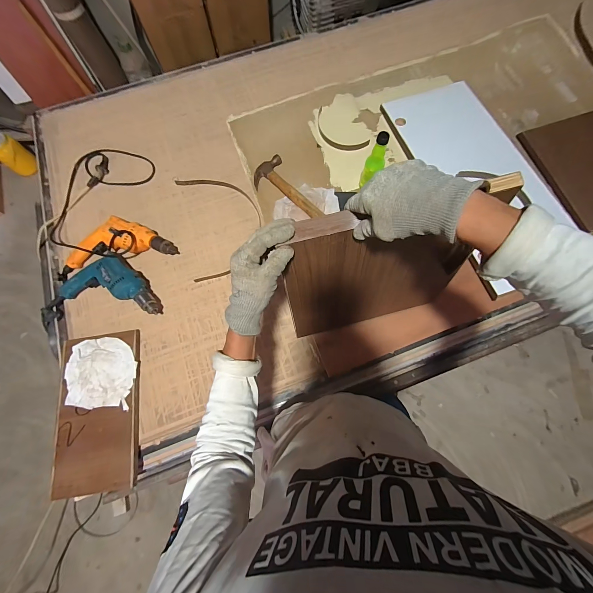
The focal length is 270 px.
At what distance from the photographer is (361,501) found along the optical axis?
24.9cm

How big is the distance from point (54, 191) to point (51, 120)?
317 mm

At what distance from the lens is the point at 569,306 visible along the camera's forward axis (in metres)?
0.26

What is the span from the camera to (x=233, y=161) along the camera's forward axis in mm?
910

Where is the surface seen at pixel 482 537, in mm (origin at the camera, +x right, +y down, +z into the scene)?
(134, 174, 197)

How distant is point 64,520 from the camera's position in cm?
119.0

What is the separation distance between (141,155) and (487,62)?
1.28 metres

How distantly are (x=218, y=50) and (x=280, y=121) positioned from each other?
3.639 feet

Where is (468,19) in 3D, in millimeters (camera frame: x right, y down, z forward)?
(675, -1084, 1068)

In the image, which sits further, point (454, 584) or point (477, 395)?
point (477, 395)

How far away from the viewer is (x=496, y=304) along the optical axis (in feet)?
2.40

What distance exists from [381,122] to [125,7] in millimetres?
1585

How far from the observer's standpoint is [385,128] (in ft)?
3.04

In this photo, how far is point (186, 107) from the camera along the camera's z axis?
98.1 cm

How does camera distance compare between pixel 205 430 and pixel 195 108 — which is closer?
pixel 205 430

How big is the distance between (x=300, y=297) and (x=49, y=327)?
783mm

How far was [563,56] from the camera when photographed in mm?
976

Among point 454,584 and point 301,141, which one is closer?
point 454,584

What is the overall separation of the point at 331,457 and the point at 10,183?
7.717 feet

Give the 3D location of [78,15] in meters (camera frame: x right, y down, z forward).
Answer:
(-1.096, -1.411, 1.369)

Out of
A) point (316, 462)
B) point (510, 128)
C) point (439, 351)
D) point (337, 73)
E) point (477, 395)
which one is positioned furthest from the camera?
point (477, 395)

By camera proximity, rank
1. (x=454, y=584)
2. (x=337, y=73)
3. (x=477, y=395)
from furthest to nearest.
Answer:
(x=477, y=395), (x=337, y=73), (x=454, y=584)

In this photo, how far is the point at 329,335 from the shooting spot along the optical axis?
70.6cm
